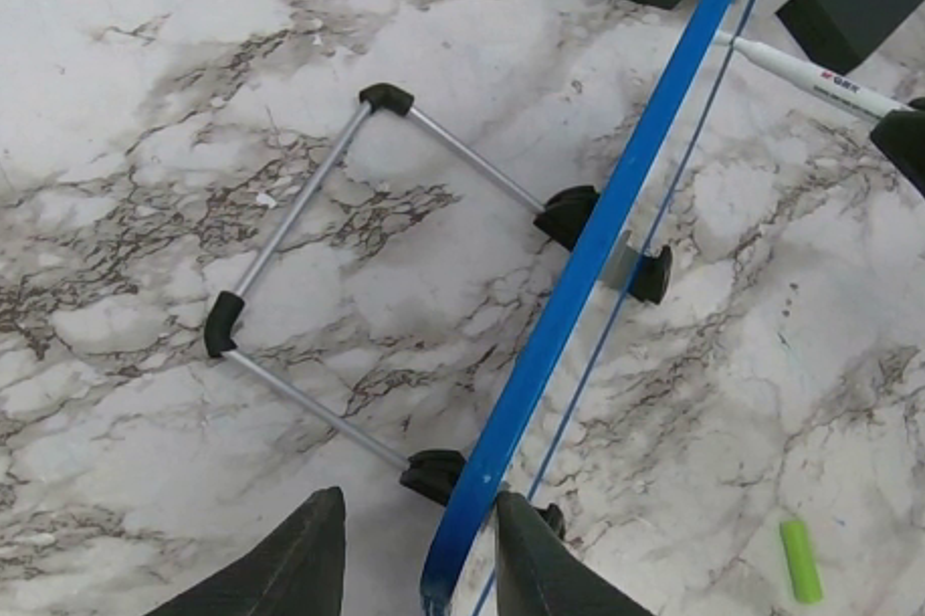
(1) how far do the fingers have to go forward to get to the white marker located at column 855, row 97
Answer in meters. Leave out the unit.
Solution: 0.195
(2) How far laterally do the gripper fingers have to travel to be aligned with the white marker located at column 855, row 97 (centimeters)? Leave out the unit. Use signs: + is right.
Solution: +15.6
